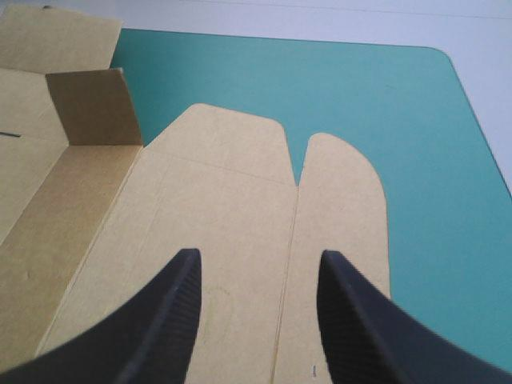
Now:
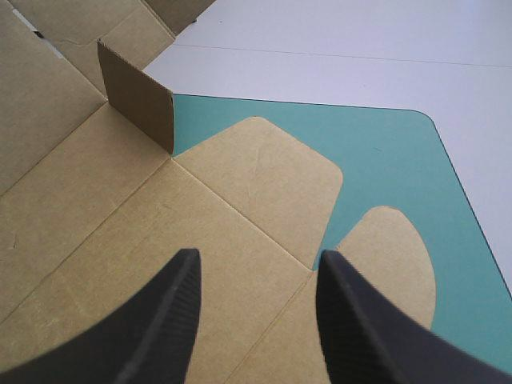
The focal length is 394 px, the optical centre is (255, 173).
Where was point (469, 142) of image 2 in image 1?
[487, 79]
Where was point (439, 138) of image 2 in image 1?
[456, 75]
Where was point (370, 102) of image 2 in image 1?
[382, 40]
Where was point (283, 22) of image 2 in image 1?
out of view
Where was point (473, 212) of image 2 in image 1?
[490, 149]
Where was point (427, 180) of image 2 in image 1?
[442, 118]
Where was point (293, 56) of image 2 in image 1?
out of view
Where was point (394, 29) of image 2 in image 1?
out of view
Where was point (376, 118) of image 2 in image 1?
[388, 55]
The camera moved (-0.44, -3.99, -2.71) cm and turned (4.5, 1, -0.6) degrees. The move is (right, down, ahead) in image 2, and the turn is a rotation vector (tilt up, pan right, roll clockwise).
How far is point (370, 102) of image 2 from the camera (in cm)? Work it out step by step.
Match in image 1: (382, 40)
Lens distortion: small
Corrected for the turn = (382, 40) rotated by (-4.5, -1, 0.6) degrees = (373, 76)
Shift in y = 76 − 102 = -26 px
Pixels from centre = 76 − 173 = -97 px
Depth = (focal length × move down − pixels from centre × move ahead) ÷ shift = (394 × (-3.99) − (-97) × (-2.71)) ÷ (-26) = (-1572.06 − 262.87) ÷ (-26) = -1834.93 ÷ (-26) = 70.6 cm
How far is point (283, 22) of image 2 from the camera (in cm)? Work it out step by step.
Match in image 1: out of view, so can't triangulate
Depth by eye ≈ 90.3 cm
